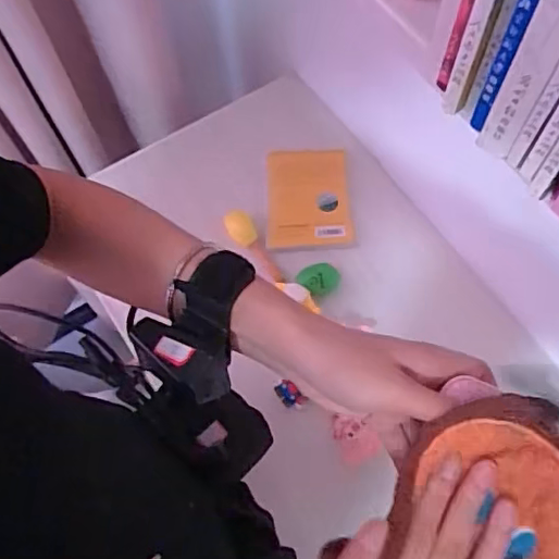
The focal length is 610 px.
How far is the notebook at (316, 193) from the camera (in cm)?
81.4
